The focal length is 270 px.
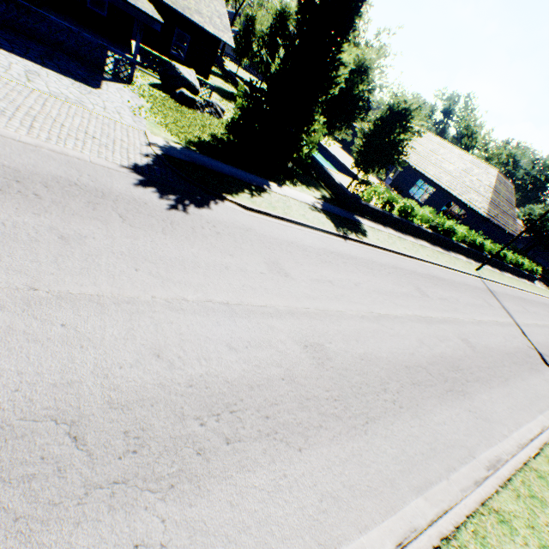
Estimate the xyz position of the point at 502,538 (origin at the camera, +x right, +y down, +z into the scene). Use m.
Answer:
(3.91, 4.52, 4.71)

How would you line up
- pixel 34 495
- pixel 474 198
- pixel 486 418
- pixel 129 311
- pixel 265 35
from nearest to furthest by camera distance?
pixel 34 495 → pixel 129 311 → pixel 486 418 → pixel 265 35 → pixel 474 198

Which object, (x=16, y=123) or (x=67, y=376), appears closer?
(x=67, y=376)

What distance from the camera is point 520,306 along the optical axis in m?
21.2

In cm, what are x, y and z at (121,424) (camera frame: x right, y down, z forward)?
(-185, 180, 331)

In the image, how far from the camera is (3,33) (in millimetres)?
10094

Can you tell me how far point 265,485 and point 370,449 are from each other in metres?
2.19

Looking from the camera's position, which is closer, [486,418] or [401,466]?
[401,466]

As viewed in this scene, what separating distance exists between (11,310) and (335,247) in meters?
9.64

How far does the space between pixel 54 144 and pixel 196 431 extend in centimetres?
741

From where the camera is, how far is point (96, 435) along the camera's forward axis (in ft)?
10.2

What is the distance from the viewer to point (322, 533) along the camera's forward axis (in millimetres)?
3529

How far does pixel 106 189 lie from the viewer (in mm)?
6418

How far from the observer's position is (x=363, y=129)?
1577cm

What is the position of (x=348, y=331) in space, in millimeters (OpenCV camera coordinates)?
(1929, 1483, 7137)

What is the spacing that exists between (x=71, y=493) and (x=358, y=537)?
3.58 meters

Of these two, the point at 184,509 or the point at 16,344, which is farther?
the point at 16,344

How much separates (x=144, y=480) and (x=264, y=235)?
6.80 meters

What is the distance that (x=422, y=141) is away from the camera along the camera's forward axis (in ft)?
123

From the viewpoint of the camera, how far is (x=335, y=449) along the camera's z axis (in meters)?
4.50

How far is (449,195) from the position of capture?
30.2 metres

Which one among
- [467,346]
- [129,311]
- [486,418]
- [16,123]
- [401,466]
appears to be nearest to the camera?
[129,311]

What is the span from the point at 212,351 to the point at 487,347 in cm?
1194
